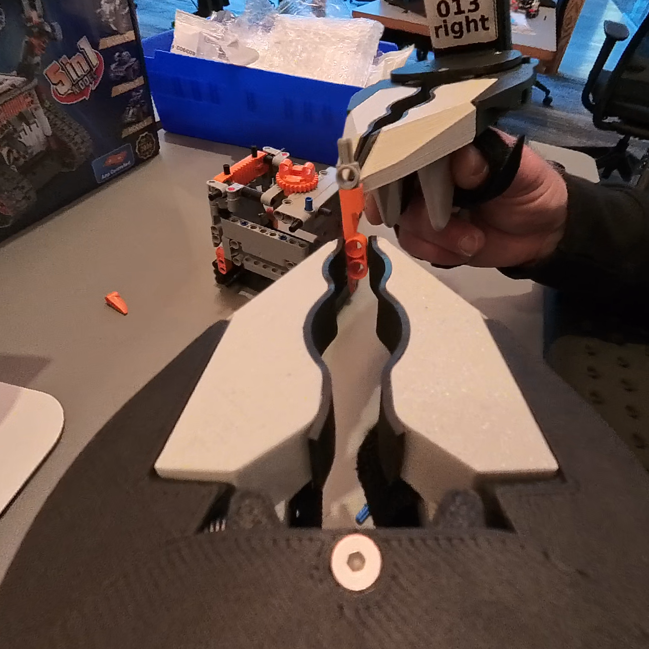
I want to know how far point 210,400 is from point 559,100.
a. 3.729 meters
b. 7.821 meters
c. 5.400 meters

a. 3.729 meters

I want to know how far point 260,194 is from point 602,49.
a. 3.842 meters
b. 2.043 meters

b. 2.043 meters

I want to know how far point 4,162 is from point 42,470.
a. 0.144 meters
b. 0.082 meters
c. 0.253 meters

c. 0.253 meters

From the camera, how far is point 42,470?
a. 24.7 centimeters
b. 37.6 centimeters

a. 24.7 centimeters

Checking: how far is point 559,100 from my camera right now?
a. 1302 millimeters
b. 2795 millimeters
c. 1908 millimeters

b. 2795 millimeters

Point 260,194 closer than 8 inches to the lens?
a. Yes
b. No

b. No

